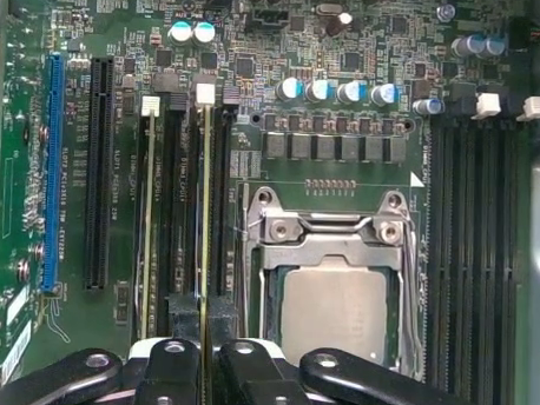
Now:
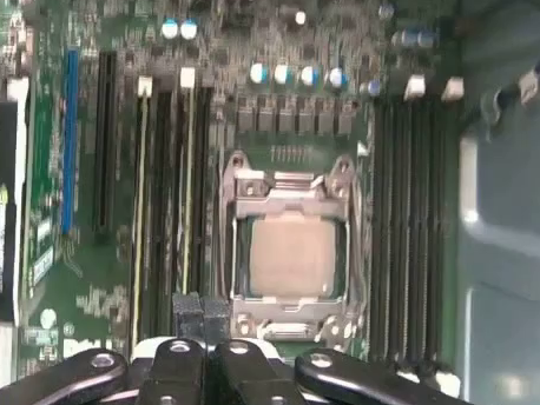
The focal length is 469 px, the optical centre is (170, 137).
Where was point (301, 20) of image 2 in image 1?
[346, 20]
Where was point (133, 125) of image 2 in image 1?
[135, 151]
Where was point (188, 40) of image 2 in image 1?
[203, 44]
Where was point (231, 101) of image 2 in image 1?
[257, 121]
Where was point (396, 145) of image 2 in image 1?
[458, 175]
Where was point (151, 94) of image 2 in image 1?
[158, 112]
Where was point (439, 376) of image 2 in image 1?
out of view
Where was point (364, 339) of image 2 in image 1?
out of view
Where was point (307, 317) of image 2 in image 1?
hidden
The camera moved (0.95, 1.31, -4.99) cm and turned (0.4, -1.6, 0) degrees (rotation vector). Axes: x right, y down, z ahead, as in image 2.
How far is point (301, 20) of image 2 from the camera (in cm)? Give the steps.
In image 1: (346, 20)
Lens distortion: small
Corrected for the turn = (346, 20) rotated by (-0.4, 1.6, 0) degrees = (361, 22)
Parallax in x = 361 − 301 = 60 px
Pixels from centre = 361 − 170 = 191 px
Depth = (focal length × move right − pixels from centre × move ahead) / parallax = (469 × 0.95 − 191 × (-4.99)) / 60 = (445.55 − (-953.09)) / 60 = 1398.64 / 60 = 23.3 cm
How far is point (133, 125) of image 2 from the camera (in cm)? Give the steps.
In image 1: (135, 151)
Lens distortion: small
Corrected for the turn = (135, 151) rotated by (-0.4, 1.6, 0) degrees = (148, 154)
Parallax in y = 154 − 125 = 29 px
Pixels from centre = 154 − 137 = 17 px
Depth = (focal length × move down − pixels from centre × move ahead) / parallax = (469 × 1.31 − 17 × (-4.99)) / 29 = (614.39 − (-84.83)) / 29 = 699.22 / 29 = 24.1 cm
